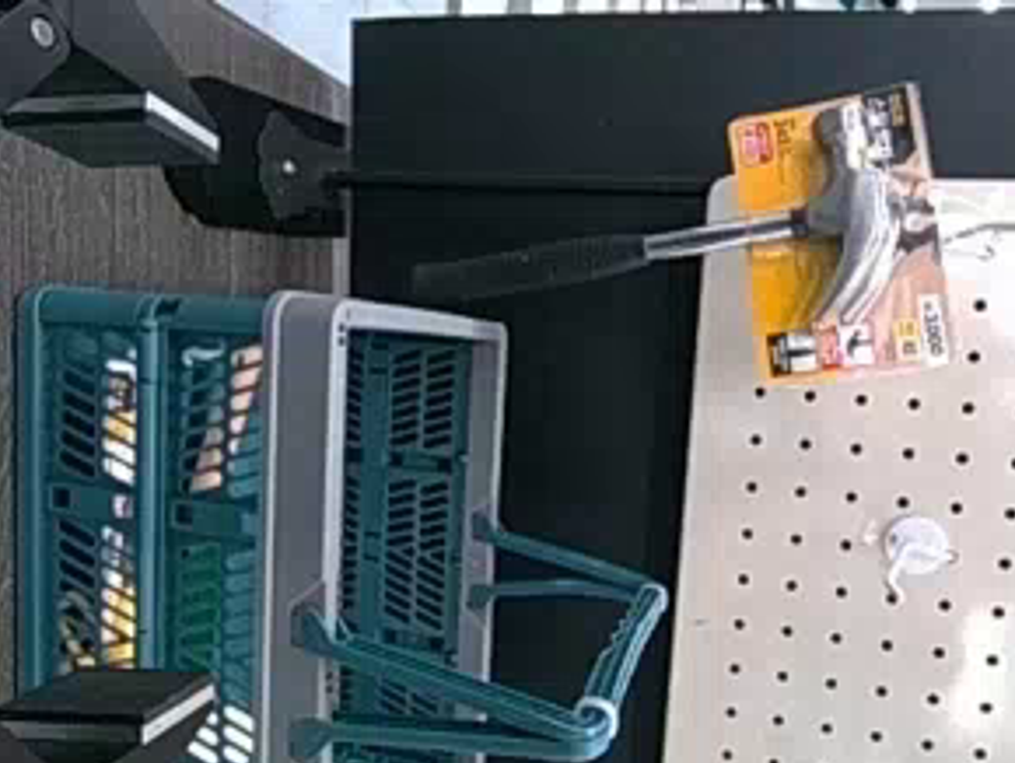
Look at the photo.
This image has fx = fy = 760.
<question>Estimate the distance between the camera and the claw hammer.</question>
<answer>13.2 inches.</answer>
